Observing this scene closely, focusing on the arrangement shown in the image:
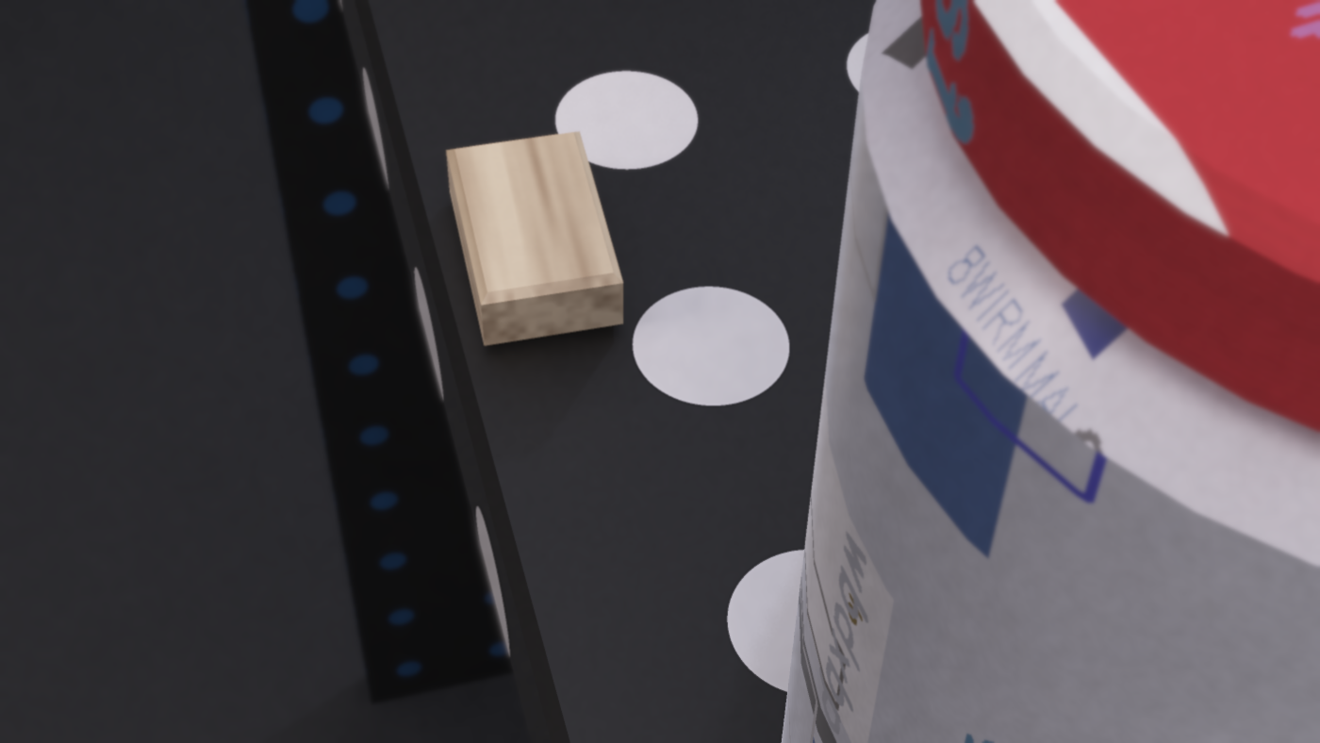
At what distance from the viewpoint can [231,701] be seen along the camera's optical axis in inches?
46.64

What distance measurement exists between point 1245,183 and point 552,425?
0.17 m

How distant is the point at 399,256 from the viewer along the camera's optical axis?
0.91 metres

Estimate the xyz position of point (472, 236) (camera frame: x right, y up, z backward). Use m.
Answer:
(-0.026, 0.019, -0.287)

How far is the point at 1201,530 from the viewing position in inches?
4.84

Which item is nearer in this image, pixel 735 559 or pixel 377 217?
pixel 735 559

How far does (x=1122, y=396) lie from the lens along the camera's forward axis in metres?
0.12

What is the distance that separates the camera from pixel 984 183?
129 mm

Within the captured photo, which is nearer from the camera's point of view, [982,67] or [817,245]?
[982,67]

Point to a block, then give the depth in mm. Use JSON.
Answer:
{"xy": [535, 238], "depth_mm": 286}

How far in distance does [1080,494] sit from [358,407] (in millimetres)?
872

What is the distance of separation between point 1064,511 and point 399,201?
0.21m

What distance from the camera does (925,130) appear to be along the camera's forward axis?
0.14 metres

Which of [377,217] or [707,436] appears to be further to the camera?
[377,217]

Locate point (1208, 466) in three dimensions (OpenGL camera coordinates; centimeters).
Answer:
(3.3, -0.6, -12.2)

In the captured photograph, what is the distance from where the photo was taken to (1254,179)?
0.11 meters

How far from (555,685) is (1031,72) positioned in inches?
5.85

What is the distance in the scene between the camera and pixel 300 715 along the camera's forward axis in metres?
1.18
